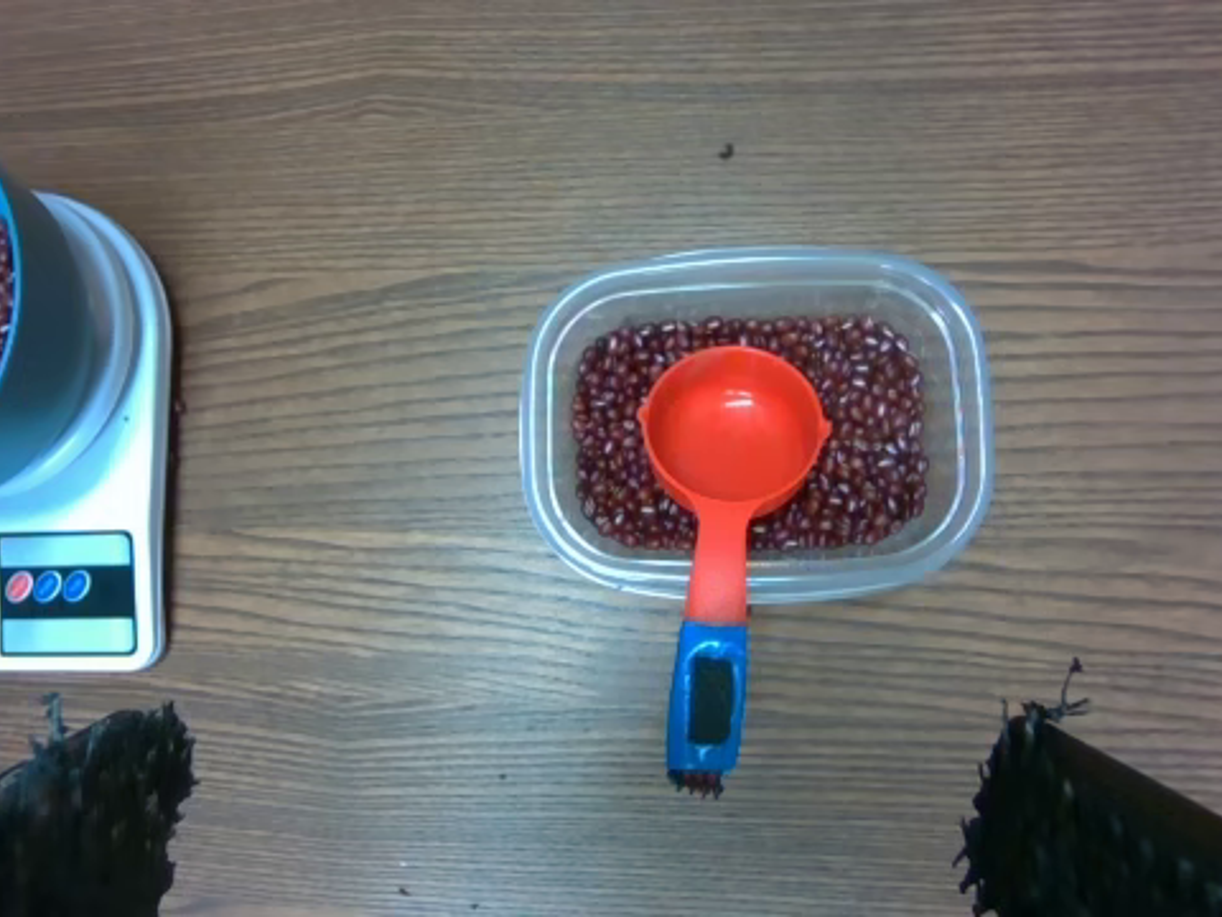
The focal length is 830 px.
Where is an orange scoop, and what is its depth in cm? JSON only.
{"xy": [731, 416], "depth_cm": 31.4}
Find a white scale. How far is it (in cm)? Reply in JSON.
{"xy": [6, 584], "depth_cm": 37.1}
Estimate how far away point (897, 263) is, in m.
0.28
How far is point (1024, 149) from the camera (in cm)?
35.8
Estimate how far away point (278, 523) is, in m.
0.38
